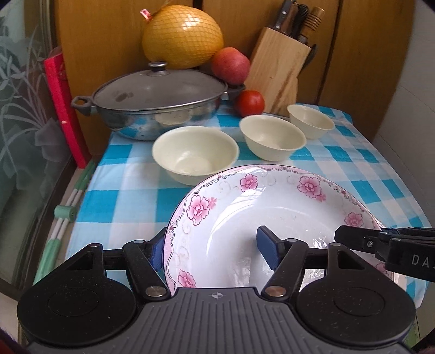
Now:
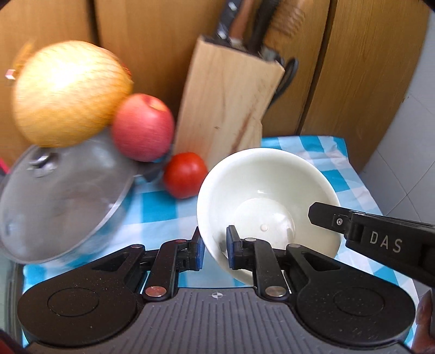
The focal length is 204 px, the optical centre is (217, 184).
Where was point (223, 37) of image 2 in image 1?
[278, 28]
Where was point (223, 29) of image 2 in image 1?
[278, 24]
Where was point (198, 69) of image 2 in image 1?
[265, 41]
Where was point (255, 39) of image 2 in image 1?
[295, 31]
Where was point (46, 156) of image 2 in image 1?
[165, 64]
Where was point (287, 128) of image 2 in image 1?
[309, 98]
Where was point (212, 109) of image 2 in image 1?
[270, 65]
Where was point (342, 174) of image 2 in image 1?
[349, 129]
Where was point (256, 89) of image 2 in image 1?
[295, 57]
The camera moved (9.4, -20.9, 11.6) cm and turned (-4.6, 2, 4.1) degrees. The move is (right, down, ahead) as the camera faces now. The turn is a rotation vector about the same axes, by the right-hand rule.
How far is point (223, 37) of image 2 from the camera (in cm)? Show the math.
Match in image 1: (278, 28)
Lens distortion: too large to triangulate
Depth by eye ≈ 20.6 cm
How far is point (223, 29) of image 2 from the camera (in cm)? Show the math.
Match in image 1: (278, 24)
Lens distortion: too large to triangulate
Depth by eye ≈ 19.9 cm
